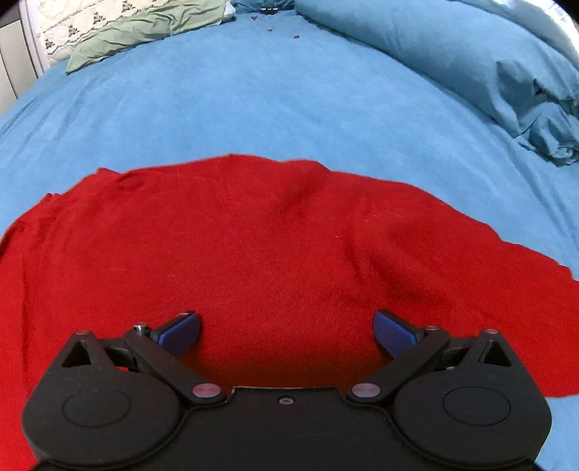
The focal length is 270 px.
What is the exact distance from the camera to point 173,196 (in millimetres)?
205

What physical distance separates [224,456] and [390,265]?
0.146 meters

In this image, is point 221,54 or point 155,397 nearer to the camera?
point 155,397

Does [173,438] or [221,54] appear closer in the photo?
[173,438]

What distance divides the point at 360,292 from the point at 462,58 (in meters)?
0.358

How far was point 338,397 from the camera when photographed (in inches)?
2.31

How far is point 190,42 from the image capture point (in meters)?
0.554

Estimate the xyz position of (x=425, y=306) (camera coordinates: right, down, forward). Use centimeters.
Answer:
(8.6, 3.4, 14.8)

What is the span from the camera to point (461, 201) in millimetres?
220

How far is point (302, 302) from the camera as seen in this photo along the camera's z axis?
153mm

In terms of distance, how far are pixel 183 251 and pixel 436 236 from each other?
0.184 metres

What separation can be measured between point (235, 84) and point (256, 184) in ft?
0.827

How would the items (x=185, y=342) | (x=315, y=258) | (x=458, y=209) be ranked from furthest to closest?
(x=458, y=209) > (x=315, y=258) > (x=185, y=342)

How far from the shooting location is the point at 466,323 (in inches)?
5.39

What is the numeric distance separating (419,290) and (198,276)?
140 millimetres

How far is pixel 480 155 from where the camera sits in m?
0.259

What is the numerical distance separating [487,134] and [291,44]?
492 mm

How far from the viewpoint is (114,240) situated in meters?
0.180

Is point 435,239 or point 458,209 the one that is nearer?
point 435,239

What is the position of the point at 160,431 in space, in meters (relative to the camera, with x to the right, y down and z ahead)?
(-0.027, 0.038, 0.043)

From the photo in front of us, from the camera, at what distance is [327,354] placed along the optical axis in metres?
0.139

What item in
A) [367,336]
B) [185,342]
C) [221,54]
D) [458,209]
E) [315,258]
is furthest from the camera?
[221,54]

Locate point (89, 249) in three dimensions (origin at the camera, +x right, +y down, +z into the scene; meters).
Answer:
(-0.160, -0.001, 0.175)
